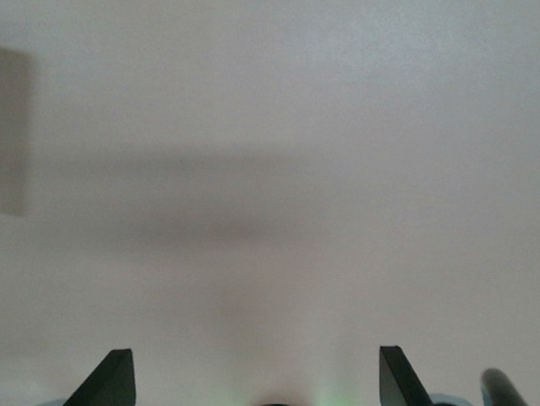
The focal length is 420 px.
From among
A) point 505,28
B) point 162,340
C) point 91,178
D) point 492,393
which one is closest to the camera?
point 492,393

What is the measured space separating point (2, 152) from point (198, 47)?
35.1 cm

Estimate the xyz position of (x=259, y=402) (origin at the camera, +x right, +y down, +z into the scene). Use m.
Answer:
(-0.018, 0.352, 0.734)

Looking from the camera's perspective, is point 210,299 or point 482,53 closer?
point 482,53

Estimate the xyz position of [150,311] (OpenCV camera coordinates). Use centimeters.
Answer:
(-20.2, 18.3, 70.7)

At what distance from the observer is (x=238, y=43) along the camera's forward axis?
57.8cm

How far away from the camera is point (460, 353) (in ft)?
2.20

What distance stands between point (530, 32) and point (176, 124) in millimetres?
502

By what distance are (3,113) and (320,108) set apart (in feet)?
1.56

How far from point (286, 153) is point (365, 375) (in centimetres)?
40.0

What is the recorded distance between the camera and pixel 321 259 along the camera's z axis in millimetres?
651

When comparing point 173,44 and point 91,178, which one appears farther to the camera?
point 91,178

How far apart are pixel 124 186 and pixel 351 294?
0.39 meters

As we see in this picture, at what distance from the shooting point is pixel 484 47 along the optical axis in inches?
21.53

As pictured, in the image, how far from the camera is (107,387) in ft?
0.42

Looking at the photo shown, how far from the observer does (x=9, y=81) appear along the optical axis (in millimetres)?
624

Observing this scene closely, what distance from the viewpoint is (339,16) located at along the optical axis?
1.823 ft

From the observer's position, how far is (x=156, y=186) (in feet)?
2.12

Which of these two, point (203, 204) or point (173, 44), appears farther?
point (203, 204)

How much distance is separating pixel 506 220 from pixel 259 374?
47.2cm

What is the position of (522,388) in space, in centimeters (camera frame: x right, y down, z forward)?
(42.2, 31.0, 67.7)

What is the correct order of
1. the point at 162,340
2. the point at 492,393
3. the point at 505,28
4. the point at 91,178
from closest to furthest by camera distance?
1. the point at 492,393
2. the point at 505,28
3. the point at 91,178
4. the point at 162,340

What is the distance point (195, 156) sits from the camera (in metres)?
0.63
